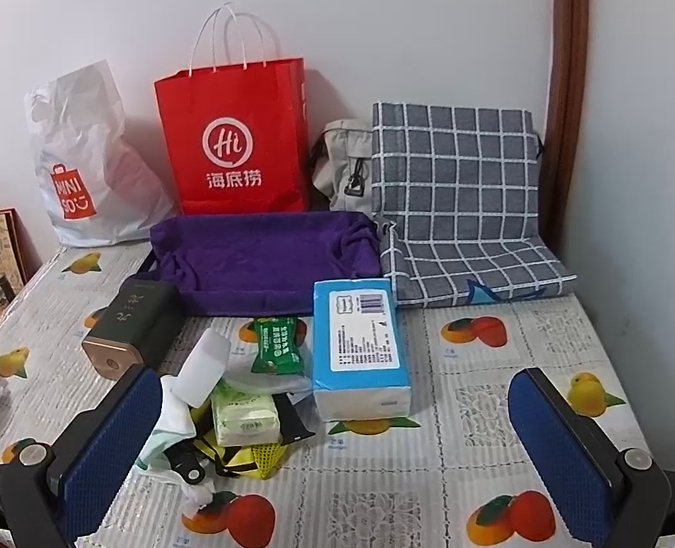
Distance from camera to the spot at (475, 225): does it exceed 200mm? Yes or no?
yes
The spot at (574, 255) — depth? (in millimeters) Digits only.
718
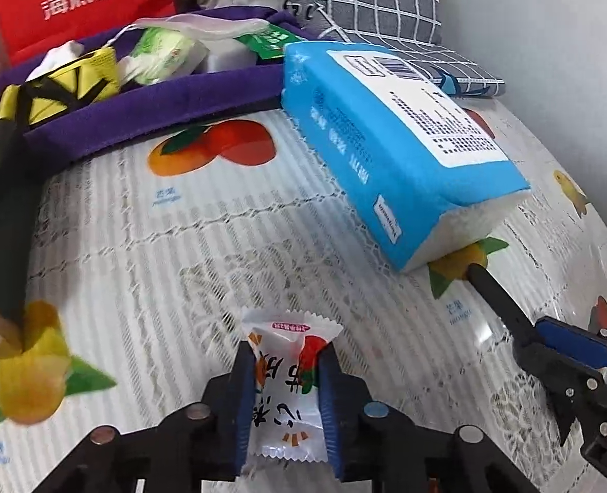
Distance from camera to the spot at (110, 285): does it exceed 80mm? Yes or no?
yes
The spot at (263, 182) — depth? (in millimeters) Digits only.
183
